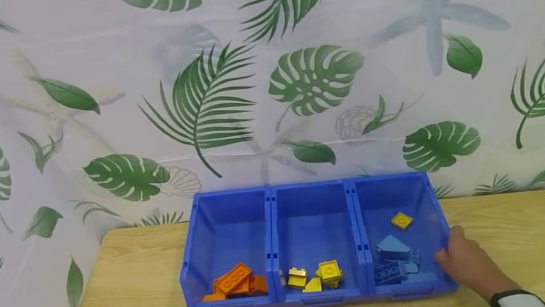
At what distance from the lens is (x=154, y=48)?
544 millimetres

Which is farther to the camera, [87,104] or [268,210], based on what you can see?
[268,210]

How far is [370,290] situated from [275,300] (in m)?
0.159

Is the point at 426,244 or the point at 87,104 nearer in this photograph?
the point at 87,104

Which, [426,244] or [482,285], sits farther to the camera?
[426,244]

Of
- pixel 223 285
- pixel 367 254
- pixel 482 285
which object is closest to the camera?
pixel 482 285

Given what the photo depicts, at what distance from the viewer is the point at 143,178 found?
741mm

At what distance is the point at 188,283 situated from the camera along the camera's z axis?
63.2 cm

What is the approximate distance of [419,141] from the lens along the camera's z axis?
682 mm

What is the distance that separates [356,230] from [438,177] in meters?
0.246

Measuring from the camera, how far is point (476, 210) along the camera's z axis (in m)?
0.756

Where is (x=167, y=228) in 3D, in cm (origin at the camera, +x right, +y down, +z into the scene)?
(-23.0, 18.4, 85.0)

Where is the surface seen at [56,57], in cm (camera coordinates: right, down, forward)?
(-29.2, -14.3, 55.9)

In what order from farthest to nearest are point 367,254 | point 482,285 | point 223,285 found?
point 223,285 → point 367,254 → point 482,285

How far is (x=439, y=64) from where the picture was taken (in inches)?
22.19

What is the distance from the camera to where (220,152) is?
699mm

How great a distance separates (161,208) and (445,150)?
589mm

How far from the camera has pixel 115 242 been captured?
836 mm

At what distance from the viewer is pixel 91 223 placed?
0.835 m

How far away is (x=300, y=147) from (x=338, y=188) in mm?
160

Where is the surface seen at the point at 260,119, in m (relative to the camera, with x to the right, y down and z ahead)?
(-0.019, -0.061, 0.635)

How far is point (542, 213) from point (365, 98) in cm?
48.0

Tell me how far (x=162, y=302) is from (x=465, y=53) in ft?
2.304
